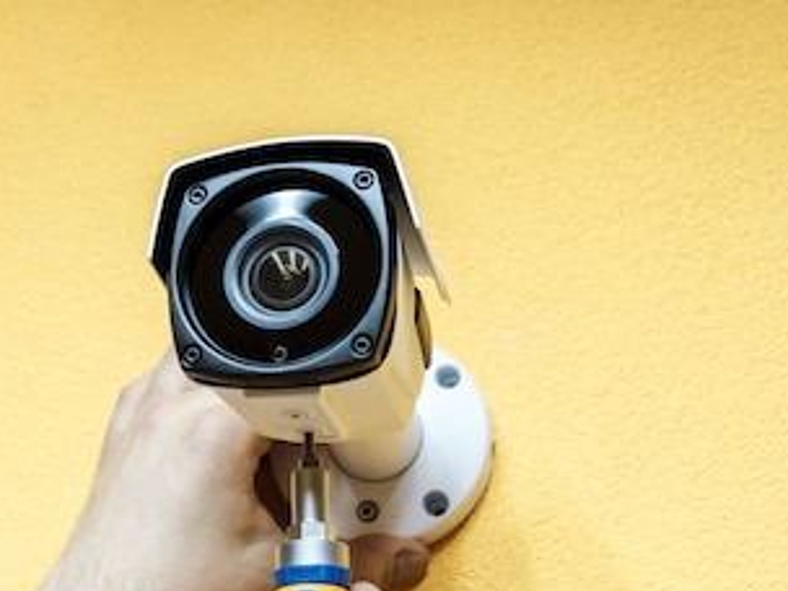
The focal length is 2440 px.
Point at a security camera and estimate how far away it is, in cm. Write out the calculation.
Position in the image: (322, 325)
Edge pixels: (219, 154), (452, 527)
Apparent size = √((452 − 219)² + (527 − 154)²) = 440 px
Actual size ≈ 13.9 cm
Depth = focal length × actual size ÷ apparent size = 2440 × 13.9 ÷ 440 = 77.1 cm
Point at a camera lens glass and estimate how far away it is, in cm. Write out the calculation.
Position in the image: (281, 268)
Edge pixels: (182, 307), (382, 226)
Apparent size = √((382 − 182)² + (307 − 226)²) = 216 px
Actual size ≈ 6.7 cm
Depth = focal length × actual size ÷ apparent size = 2440 × 6.7 ÷ 216 = 75.7 cm
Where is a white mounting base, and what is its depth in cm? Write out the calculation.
Position in the image: (428, 470)
Edge pixels: (351, 537), (480, 392)
Apparent size = √((480 − 351)² + (537 − 392)²) = 194 px
Actual size ≈ 7.3 cm
Depth = focal length × actual size ÷ apparent size = 2440 × 7.3 ÷ 194 = 91.8 cm
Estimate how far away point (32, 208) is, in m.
1.059
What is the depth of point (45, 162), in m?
1.066
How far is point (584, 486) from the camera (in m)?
0.910
